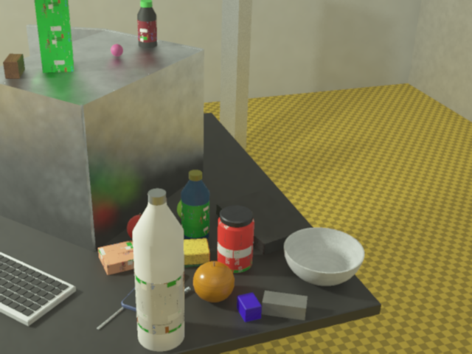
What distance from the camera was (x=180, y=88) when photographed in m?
1.599

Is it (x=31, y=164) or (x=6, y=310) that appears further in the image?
(x=31, y=164)

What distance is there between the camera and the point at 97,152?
4.514 feet

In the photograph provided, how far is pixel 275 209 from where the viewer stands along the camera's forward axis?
5.223 feet

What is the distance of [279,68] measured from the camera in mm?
4600

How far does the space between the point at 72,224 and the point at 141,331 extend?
0.379 m

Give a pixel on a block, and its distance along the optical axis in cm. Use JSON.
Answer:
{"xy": [248, 307], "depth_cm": 125.5}

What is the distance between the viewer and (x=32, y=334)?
1216 millimetres

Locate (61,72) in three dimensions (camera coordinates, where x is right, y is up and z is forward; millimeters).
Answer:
(-397, 237, 1464)

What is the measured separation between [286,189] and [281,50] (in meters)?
1.445

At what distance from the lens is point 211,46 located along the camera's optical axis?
14.288ft

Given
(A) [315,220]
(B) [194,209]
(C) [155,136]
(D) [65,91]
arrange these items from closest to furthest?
(D) [65,91] < (B) [194,209] < (C) [155,136] < (A) [315,220]

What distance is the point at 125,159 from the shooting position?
147.3 centimetres

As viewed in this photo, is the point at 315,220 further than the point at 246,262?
Yes

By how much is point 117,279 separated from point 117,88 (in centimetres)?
40.9

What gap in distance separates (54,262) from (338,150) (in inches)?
107.09

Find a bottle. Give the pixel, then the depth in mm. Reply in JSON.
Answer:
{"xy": [147, 25], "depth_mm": 1622}

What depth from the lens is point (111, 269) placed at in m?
1.382

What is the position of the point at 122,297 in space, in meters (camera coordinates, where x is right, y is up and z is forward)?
(-0.232, -0.247, 1.321)
